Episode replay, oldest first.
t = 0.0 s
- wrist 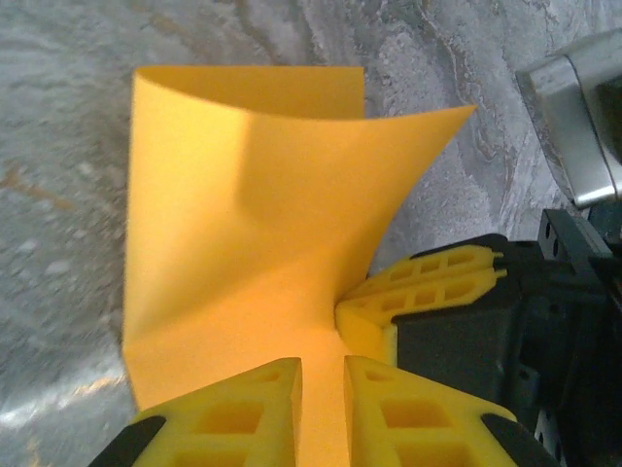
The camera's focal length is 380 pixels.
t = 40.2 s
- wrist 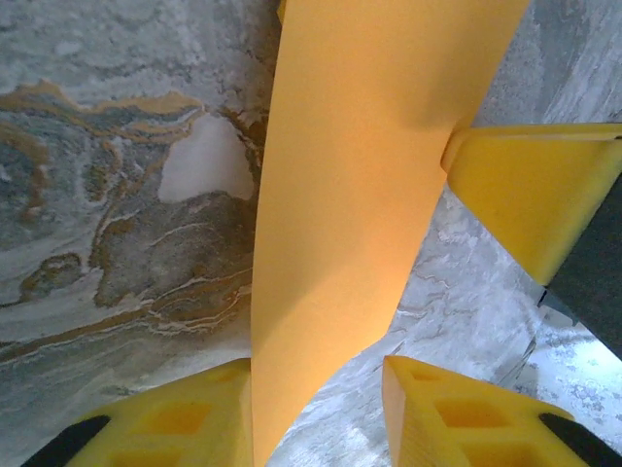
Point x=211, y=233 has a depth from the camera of 3.3 inches.
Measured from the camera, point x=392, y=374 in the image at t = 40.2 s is 3.1 inches away.
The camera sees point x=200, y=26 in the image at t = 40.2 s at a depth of 2.5 inches.
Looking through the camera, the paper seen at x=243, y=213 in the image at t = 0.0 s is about 4.4 inches away.
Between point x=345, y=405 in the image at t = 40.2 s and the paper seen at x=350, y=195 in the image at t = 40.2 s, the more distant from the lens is point x=345, y=405 in the image at t = 40.2 s.
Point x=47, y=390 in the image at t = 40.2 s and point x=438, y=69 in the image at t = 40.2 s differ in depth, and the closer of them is point x=47, y=390 in the image at t = 40.2 s.
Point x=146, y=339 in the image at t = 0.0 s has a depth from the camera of 4.0 inches.
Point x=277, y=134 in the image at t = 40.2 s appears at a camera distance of 3.2 inches.
